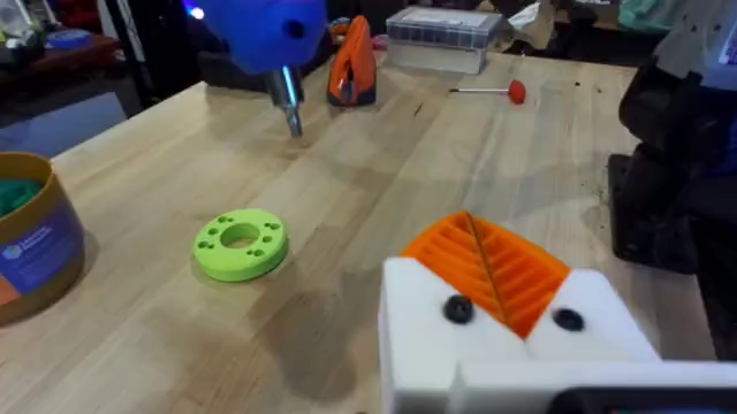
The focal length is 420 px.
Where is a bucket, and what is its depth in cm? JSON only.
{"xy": [33, 248], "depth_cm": 33.3}
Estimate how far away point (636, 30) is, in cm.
120.7
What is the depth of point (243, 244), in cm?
42.1
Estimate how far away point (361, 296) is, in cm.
37.0
